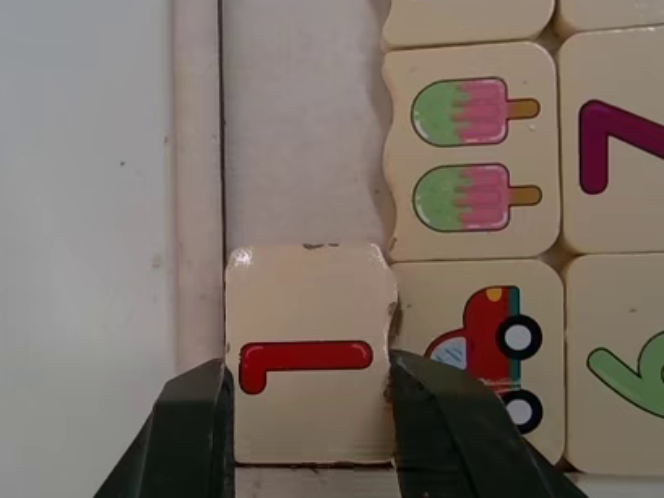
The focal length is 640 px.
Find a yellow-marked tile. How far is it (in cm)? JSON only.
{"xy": [656, 179], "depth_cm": 9.9}
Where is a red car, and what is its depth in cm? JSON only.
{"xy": [497, 338], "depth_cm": 10.3}
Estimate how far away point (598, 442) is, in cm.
10.1
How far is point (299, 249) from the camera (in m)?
0.101
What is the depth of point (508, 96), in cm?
10.3
